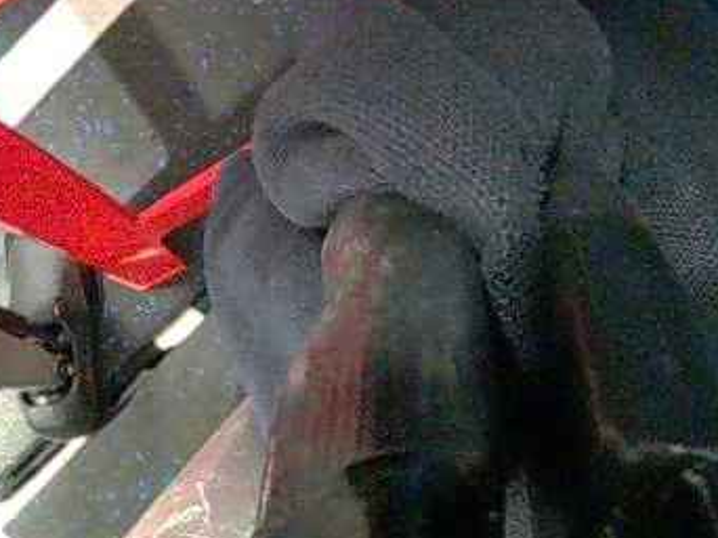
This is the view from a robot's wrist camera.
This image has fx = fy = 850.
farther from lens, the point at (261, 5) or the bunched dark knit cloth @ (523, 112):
The point at (261, 5)
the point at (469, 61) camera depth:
88 millimetres
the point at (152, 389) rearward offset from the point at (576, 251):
602 millimetres
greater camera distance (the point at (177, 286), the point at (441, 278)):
The point at (177, 286)
